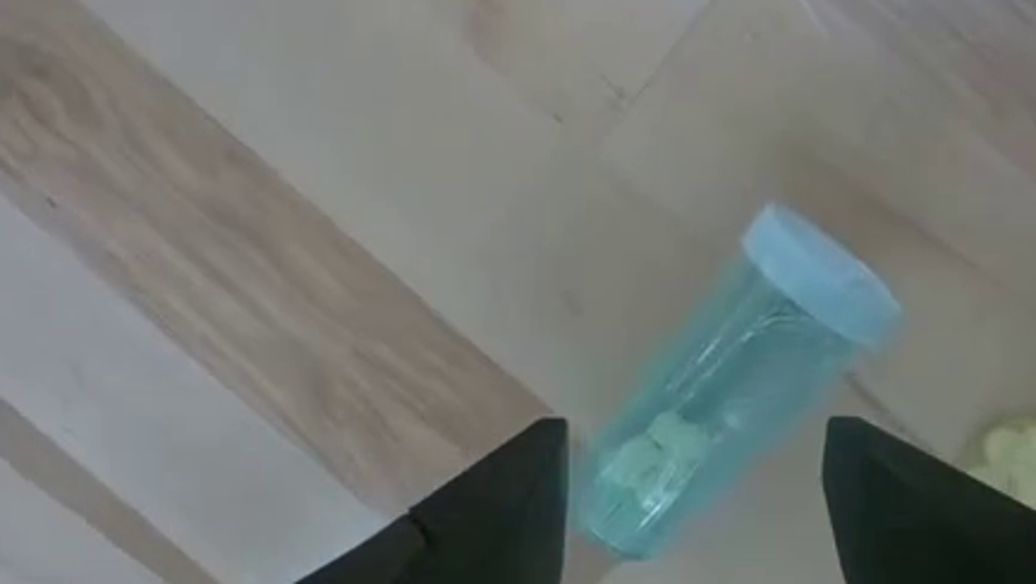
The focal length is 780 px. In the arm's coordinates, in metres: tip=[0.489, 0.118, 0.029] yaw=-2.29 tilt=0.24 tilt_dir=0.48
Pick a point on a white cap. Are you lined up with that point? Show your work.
White cap: at (795, 252)
Spot straight below the gripper: (726, 376)
Offset right in the image ≈ 0.011 m
Offset up in the image ≈ 0.022 m
Image right, in the arm's axes = (cos(yaw), sin(yaw)) = (cos(-2.29), sin(-2.29)) = (-0.659, -0.752)
Image up, in the arm's axes = (-sin(yaw), cos(yaw)) = (0.752, -0.659)
Move = offset right * image right + offset up * image up = 0.011 * (-0.659, -0.752) + 0.022 * (0.752, -0.659) = (0.009, -0.023) m
Goal = tip + move = (0.489, 0.118) + (0.009, -0.023) = (0.498, 0.095) m
Length of the move = sqrt(0.009^2 + (-0.023)^2) = 0.025 m
Lined up (within 0.02 m)? 0.025 >= 0.02, so no
